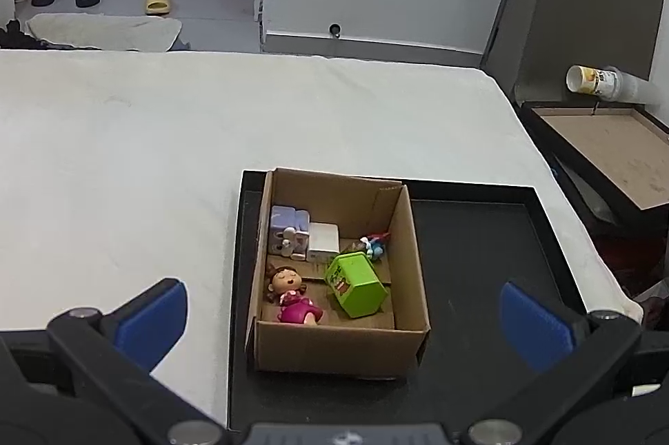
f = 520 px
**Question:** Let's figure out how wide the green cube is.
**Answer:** 46 mm.

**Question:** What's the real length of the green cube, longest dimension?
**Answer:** 70 mm.

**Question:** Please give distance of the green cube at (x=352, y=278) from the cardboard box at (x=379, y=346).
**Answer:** 93 mm.

